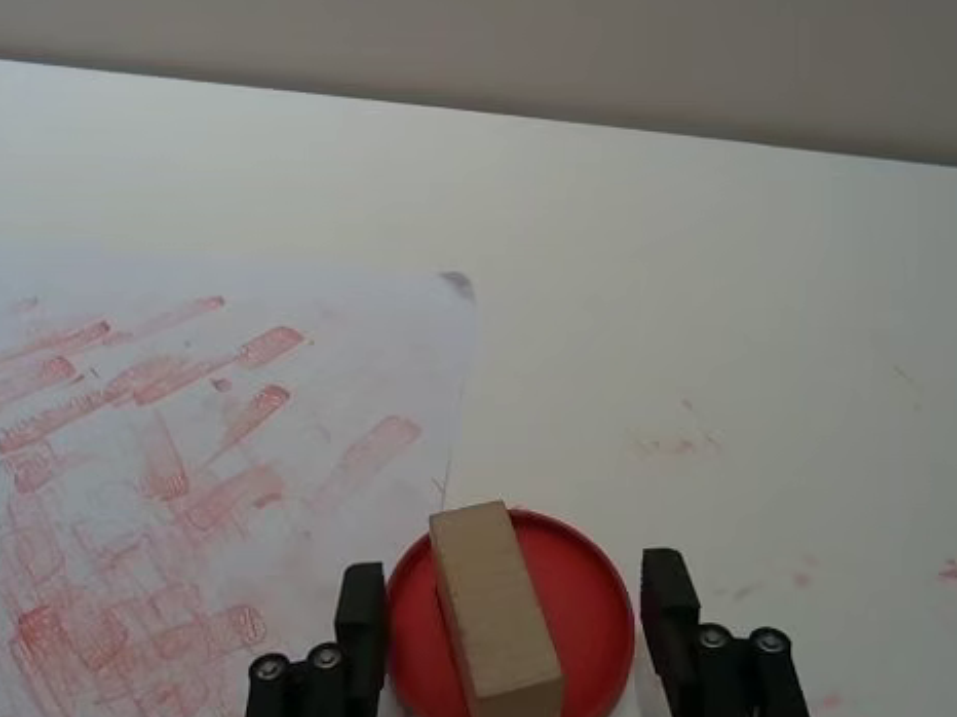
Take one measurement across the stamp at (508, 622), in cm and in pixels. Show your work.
Real span ≈ 2.0 cm
Endpoints: (451, 636), (542, 614)
Apparent span = √((542 − 451)² + (636 − 614)²) = 94 px
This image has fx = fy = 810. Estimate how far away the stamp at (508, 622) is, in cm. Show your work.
Depth = focal length × real span ÷ apparent span = 810 × 2.0 ÷ 94 = 17.2 cm
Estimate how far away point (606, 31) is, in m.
0.366
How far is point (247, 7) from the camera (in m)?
0.369
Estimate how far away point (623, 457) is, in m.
0.250
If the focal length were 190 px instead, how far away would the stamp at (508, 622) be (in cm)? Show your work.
Depth = focal length × real span ÷ apparent span = 190 × 2.0 ÷ 94 = 4.0 cm
